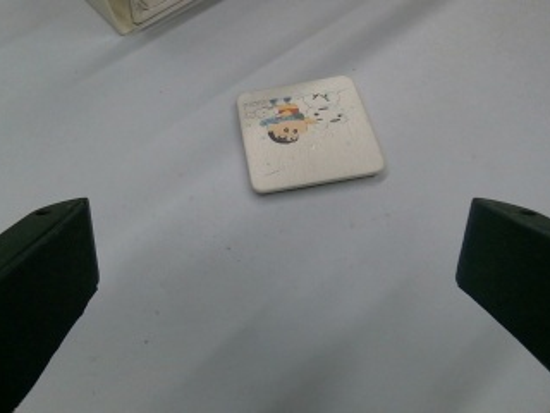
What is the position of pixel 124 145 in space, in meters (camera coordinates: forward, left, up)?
(0.177, 0.073, 0.030)

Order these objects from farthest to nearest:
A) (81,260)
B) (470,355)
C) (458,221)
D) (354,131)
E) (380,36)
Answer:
(380,36), (354,131), (458,221), (470,355), (81,260)

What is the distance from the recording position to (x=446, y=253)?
147mm

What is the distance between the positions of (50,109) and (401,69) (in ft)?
0.606

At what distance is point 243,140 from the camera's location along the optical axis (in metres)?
0.174

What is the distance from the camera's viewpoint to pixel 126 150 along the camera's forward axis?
0.576 feet

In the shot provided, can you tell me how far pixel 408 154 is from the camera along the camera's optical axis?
169mm

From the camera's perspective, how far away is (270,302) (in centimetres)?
14.0

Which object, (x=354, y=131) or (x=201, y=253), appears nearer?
(x=201, y=253)

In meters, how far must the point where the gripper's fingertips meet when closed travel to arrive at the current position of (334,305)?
0.048

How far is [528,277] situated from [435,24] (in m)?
0.178

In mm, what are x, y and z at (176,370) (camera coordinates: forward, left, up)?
(129, 35, -58)

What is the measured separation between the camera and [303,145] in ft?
0.559

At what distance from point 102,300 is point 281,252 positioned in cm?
7.2

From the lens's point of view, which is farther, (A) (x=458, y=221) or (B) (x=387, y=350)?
(A) (x=458, y=221)

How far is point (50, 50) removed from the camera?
213 mm

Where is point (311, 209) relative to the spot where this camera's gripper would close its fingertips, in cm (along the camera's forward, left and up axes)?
(4.6, -1.3, 0.1)

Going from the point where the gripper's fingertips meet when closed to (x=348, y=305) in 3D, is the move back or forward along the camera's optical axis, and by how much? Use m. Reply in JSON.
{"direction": "forward", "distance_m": 0.027}

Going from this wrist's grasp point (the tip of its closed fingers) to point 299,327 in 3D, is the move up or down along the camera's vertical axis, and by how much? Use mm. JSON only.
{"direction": "down", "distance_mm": 42}

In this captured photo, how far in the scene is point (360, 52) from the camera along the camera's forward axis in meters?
0.202

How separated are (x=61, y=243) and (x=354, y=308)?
102 mm

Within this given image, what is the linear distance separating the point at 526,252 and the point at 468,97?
0.425 ft

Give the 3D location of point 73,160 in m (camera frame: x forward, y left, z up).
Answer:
(0.174, 0.098, 0.022)

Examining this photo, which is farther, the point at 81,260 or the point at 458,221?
the point at 458,221

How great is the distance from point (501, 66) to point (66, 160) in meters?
0.220

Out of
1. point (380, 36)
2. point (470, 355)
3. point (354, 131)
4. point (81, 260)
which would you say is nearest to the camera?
point (81, 260)

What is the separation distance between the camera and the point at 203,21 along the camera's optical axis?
0.721 ft
